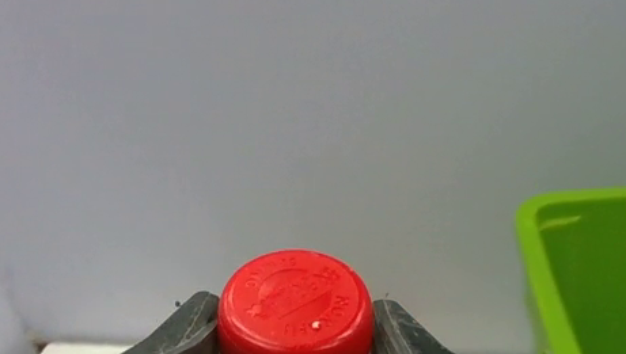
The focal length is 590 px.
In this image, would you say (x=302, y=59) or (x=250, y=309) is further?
(x=302, y=59)

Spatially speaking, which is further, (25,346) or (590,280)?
(25,346)

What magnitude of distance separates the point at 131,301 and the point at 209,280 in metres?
0.159

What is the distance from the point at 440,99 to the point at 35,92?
528 mm

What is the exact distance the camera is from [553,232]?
565mm

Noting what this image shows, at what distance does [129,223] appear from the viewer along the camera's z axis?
2.875 ft

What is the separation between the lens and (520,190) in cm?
73.8

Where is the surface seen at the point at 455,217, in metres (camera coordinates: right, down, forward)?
(0.187, 0.054, 0.773)

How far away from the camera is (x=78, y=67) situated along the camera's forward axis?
0.763m

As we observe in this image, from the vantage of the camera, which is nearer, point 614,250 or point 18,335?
point 614,250

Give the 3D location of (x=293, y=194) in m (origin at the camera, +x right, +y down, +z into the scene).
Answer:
(-0.026, 0.025, 0.799)

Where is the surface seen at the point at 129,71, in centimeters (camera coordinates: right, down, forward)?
(-23.1, -13.2, 75.3)

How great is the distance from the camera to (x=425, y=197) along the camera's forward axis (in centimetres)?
76.5

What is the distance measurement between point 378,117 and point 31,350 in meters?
0.780

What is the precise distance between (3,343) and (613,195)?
0.956 meters

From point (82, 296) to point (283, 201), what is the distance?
1.387 feet

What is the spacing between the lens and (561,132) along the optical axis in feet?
2.271

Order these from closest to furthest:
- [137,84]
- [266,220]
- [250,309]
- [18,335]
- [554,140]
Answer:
[250,309] → [554,140] → [137,84] → [266,220] → [18,335]

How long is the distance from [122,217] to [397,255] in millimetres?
407

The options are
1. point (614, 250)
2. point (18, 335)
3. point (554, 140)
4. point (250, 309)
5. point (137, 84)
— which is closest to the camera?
point (250, 309)

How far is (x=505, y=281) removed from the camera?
2.658 feet

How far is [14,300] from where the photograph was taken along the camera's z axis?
1011mm

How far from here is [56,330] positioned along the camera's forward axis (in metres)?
1.032
